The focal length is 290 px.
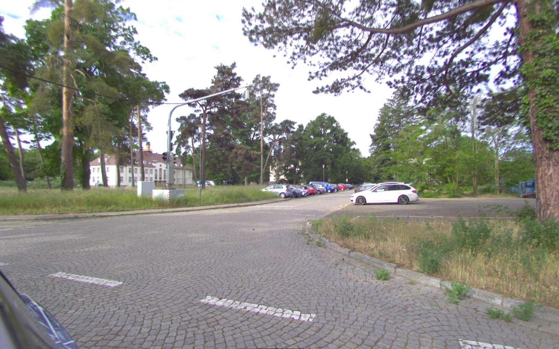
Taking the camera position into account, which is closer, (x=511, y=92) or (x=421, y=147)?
(x=511, y=92)

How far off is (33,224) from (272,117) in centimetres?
5081

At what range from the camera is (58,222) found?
13.1m

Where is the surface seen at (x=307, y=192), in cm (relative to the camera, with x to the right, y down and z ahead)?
(393, 232, 3546)

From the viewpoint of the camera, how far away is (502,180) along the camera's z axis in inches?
1053

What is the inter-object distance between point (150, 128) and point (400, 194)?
4778 cm

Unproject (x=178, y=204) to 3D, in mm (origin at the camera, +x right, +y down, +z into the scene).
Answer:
(-6147, 1915, 18441)

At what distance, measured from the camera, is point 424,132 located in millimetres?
26566

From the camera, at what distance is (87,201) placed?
51.7 ft

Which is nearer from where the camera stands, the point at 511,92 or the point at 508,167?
the point at 511,92

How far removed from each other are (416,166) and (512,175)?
10.1 meters

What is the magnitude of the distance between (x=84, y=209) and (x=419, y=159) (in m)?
25.7

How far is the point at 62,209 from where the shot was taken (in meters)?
15.1

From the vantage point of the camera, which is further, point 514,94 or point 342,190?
point 342,190

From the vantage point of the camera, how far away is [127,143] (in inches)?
2599

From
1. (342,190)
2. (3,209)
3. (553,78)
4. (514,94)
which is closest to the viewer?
(553,78)

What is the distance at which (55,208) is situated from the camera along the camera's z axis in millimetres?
15147

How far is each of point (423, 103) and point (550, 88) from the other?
7.26 meters

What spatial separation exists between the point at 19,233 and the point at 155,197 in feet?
30.2

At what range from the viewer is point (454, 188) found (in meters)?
23.9

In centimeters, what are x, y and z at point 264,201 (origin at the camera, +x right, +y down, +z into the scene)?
(-98, 244, 2575)

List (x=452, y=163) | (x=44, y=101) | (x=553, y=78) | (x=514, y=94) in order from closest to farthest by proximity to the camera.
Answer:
(x=553, y=78) < (x=514, y=94) < (x=44, y=101) < (x=452, y=163)

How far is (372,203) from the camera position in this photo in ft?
67.0
